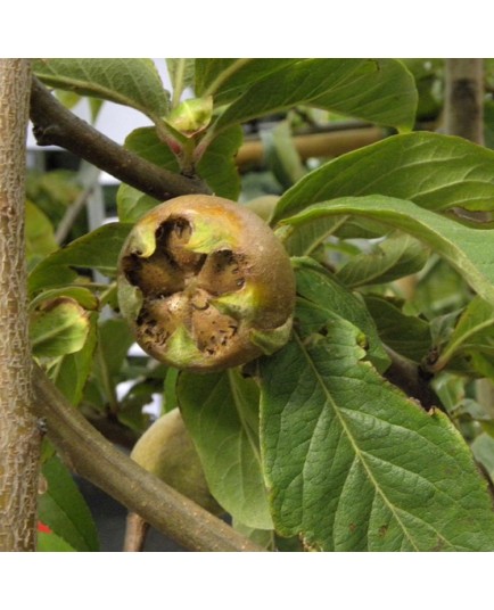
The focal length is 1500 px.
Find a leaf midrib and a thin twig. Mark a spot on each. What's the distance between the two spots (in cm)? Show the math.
Leaf midrib: pixel (355, 445), depth ≈ 36.1 cm
Thin twig: pixel (130, 478), depth ≈ 33.4 cm
Difference across the image ≈ 5.2 cm
Depth difference = 36.1 - 33.4 = 2.7 cm
Straight-line distance = √(difference across the image² + depth difference²) = √(5.2² + 2.7²) = 5.9 cm
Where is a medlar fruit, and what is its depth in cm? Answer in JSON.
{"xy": [205, 283], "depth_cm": 34.7}
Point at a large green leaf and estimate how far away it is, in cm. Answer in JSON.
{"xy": [331, 91], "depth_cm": 42.1}
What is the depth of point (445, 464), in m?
0.358
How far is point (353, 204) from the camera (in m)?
0.359
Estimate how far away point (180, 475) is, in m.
0.439
